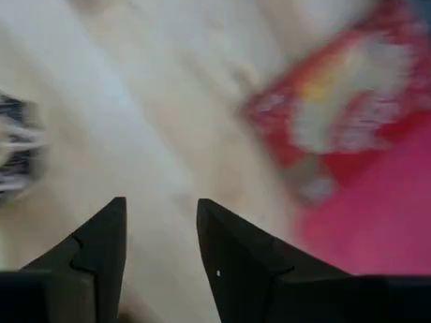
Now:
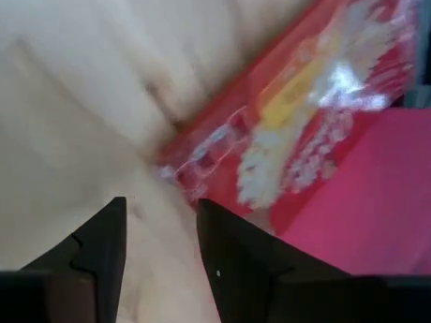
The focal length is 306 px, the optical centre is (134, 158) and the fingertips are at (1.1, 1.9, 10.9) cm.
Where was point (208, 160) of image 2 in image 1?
[272, 113]
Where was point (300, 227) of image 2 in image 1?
[368, 179]
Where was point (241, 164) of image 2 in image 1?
[296, 119]
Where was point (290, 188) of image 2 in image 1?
[343, 146]
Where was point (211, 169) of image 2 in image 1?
[274, 119]
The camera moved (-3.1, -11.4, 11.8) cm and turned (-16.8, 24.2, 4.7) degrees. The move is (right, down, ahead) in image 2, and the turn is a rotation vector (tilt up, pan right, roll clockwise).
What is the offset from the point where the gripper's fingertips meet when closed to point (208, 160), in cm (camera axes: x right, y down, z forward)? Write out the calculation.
Same point in image 1: (272, 113)
Lens distortion: small
Corrected for the turn = (272, 113) rotated by (16.8, -24.2, -4.7) degrees = (132, 16)
Disparity in y = 16 - 160 = -144 px
Pixels from centre = 16 - 158 = -142 px
Depth = (focal length · move down - pixels from centre · move ahead) / disparity = (306 · (-11.4) - (-142) · 11.8) / (-144) = (-3488.4 - (-1675.6)) / (-144) = -1812.8 / (-144) = 12.6 cm
Right of the camera = (x - centre x) · depth / focal length = (208 - 134) · 12.6 / 306 = 3.0 cm
Down from the camera = (y - centre y) · depth / focal length = (160 - 158) · 12.6 / 306 = 0.1 cm
From the fingertips = (right, down, depth) - fingertips = (3.0, 0.1, 12.6) - (1.1, 1.9, 10.9) = (1.9, -1.8, 1.7) cm
Would the fingertips close on that exact spot? no
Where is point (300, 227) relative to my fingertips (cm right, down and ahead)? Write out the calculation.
Same point in image 1: (368, 179)
Lens distortion: small
Corrected for the turn = (368, 179) rotated by (16.8, -24.2, -4.7) degrees = (206, 80)
Disparity in y = 80 - 227 = -147 px
Pixels from centre = 80 - 158 = -78 px
Depth = (focal length · move down - pixels from centre · move ahead) / disparity = (306 · (-11.4) - (-78) · 11.8) / (-147) = (-3488.4 - (-920.4)) / (-147) = -2568 / (-147) = 17.5 cm
Right of the camera = (x - centre x) · depth / focal length = (300 - 134) · 17.5 / 306 = 9.5 cm
Down from the camera = (y - centre y) · depth / focal length = (227 - 158) · 17.5 / 306 = 3.9 cm
From the fingertips = (right, down, depth) - fingertips = (9.5, 3.9, 17.5) - (1.1, 1.9, 10.9) = (8.4, 2.0, 6.6) cm
Would the fingertips close on that exact spot? no
